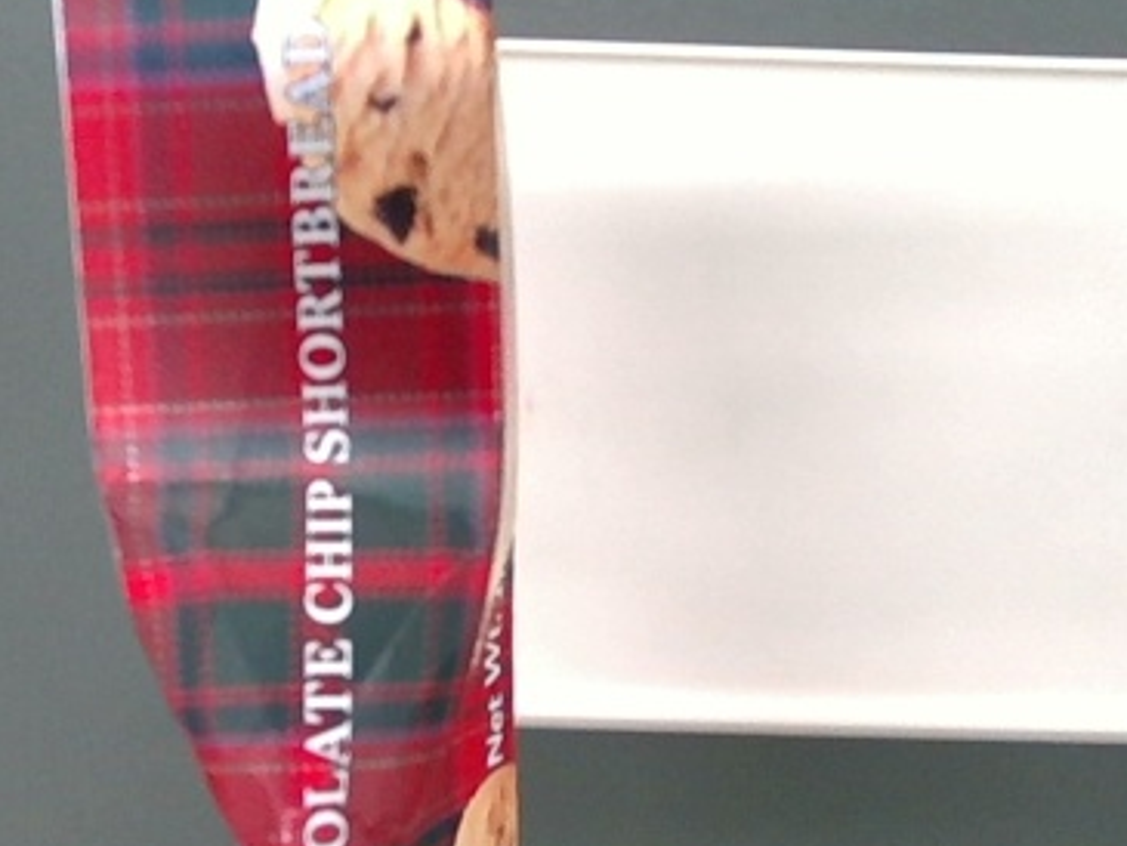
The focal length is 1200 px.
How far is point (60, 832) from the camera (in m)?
0.524
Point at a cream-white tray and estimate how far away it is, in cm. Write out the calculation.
Position in the image: (949, 378)
Endpoints: (950, 731), (965, 59)
Size in pixels = sqrt((965 - 950)^2 + (731 - 59)^2) = 672 px
True size ≈ 25.9 cm
Depth = focal length * true size / size in pixels = 1200 * 25.9 / 672 = 46.2 cm
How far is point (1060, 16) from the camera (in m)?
0.377
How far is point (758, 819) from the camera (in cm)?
51.9
